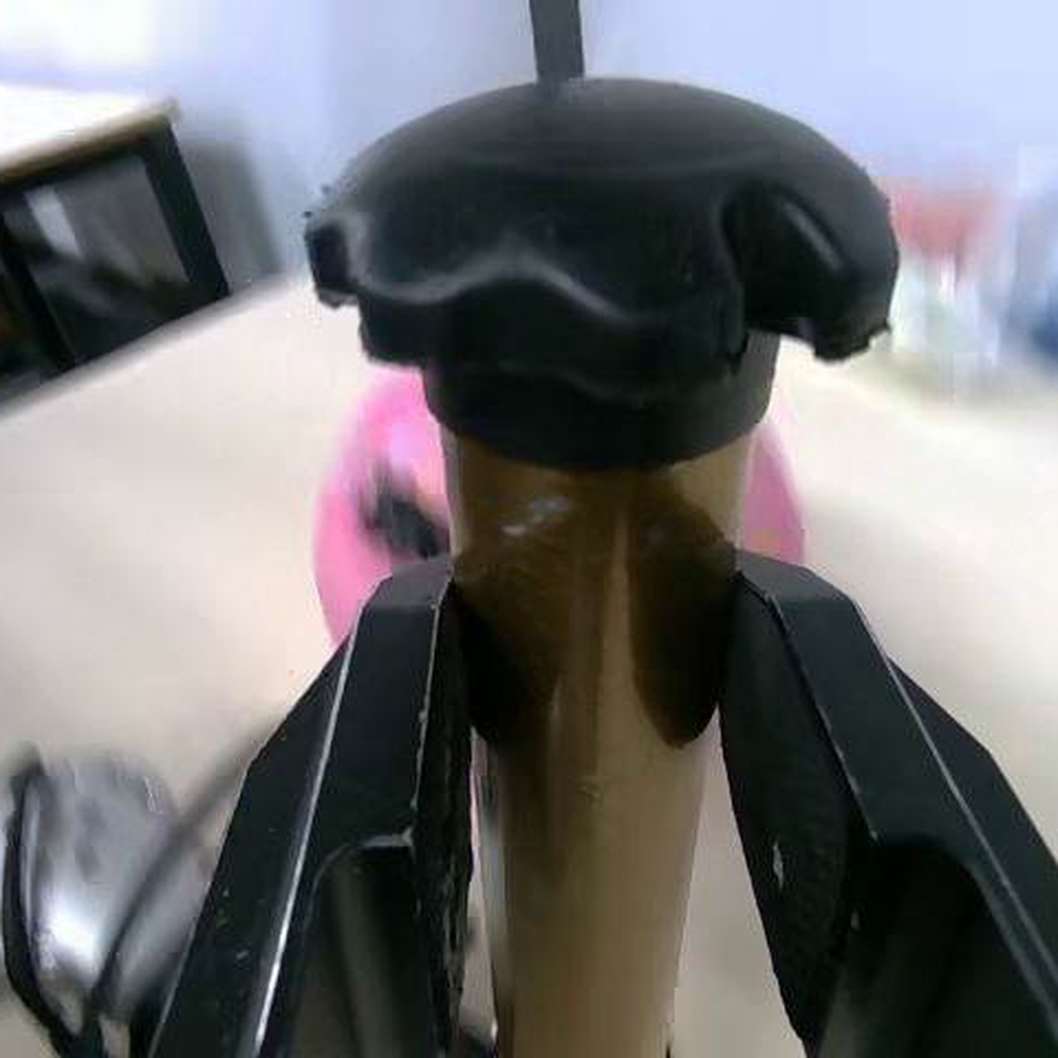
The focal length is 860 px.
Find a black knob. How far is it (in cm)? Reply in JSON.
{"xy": [594, 254], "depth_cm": 6.0}
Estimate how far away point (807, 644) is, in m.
0.069
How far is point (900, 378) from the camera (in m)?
0.520
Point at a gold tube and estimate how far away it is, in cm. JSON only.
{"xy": [594, 578], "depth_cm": 7.4}
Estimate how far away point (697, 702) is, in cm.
8.6
